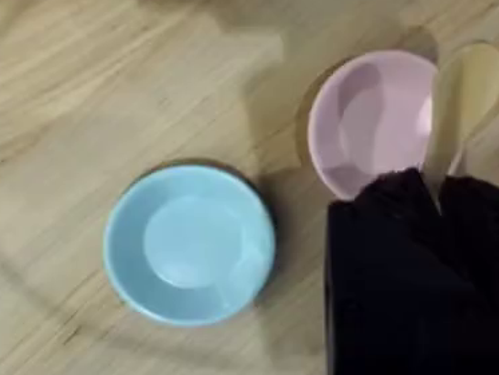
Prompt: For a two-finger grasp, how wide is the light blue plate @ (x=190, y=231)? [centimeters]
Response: About 8 cm.

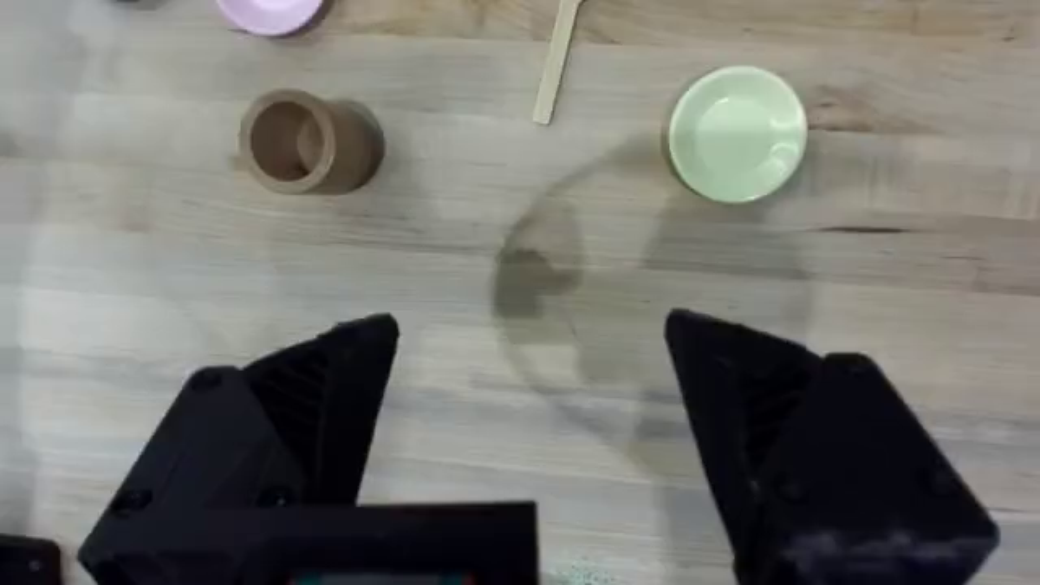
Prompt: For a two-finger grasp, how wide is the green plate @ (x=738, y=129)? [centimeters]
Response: About 8 cm.

